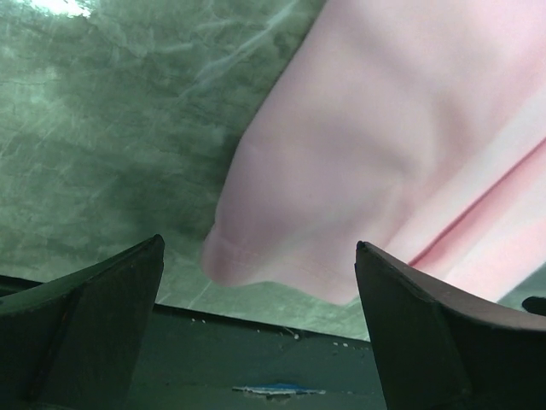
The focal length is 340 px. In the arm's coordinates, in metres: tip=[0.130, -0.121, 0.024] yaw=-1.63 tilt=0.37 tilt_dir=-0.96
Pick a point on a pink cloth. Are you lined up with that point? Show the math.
Pink cloth: at (395, 138)
Going straight down, the gripper lands at: (250, 224)
Offset right in the picture: about 0.070 m
Offset up in the picture: about 0.036 m
Picture right, in the arm's axes = (cos(yaw), sin(yaw)) = (cos(-1.63), sin(-1.63)) = (-0.059, -0.998)
Picture up, in the arm's axes = (-sin(yaw), cos(yaw)) = (0.998, -0.059)
Move = offset right * picture right + offset up * picture up = 0.070 * (-0.059, -0.998) + 0.036 * (0.998, -0.059) = (0.032, -0.072) m
New position = tip + move = (0.130, -0.121) + (0.032, -0.072) = (0.162, -0.193) m
Distance to move = sqrt(0.032^2 + (-0.072)^2) = 0.079 m
Lined up (within 0.02 m)? 0.079 >= 0.02, so no
